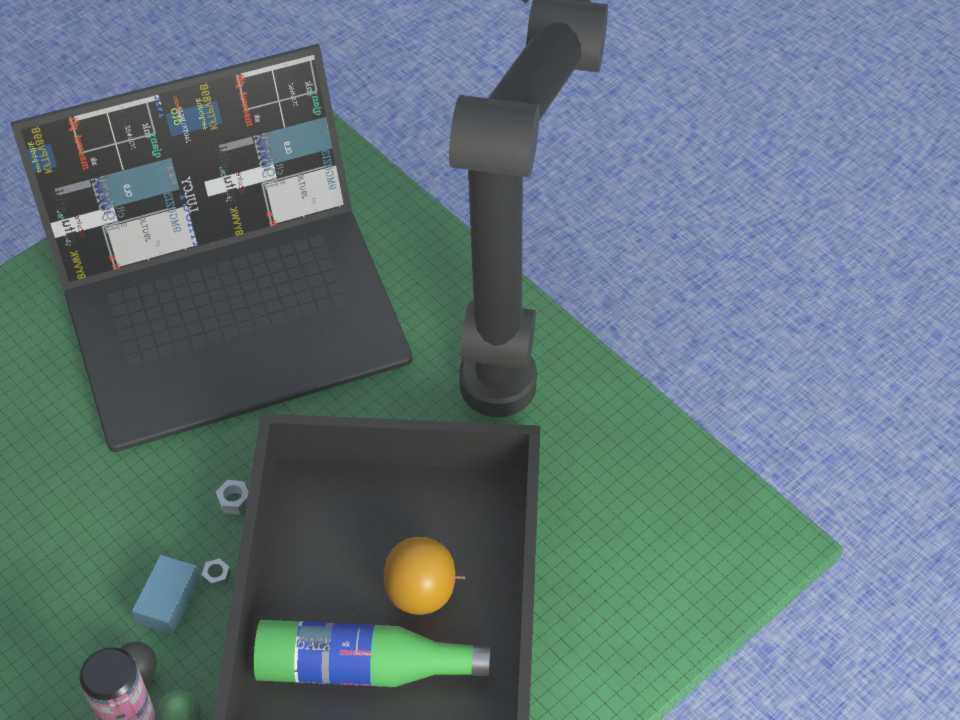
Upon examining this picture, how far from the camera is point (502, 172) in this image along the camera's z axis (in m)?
1.49

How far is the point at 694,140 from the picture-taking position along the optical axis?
9.782 feet

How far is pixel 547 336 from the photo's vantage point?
75.74 inches

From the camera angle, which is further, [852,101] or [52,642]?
[852,101]

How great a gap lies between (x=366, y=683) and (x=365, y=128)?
155.4cm

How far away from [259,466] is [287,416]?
6.8 cm

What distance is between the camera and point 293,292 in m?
1.95

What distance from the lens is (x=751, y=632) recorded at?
171.3 centimetres

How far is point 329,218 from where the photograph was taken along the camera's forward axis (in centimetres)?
201.3

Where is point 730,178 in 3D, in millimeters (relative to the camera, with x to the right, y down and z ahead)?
(443, -321, 2928)

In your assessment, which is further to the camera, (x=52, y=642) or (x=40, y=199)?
(x=40, y=199)

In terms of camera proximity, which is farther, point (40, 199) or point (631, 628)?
point (40, 199)

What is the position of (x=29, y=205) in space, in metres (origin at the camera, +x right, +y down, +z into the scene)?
(-0.789, -0.270, 2.896)

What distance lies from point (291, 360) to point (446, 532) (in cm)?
28.4

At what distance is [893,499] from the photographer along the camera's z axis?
8.353 ft

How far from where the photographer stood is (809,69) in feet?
10.12

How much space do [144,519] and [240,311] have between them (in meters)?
0.28
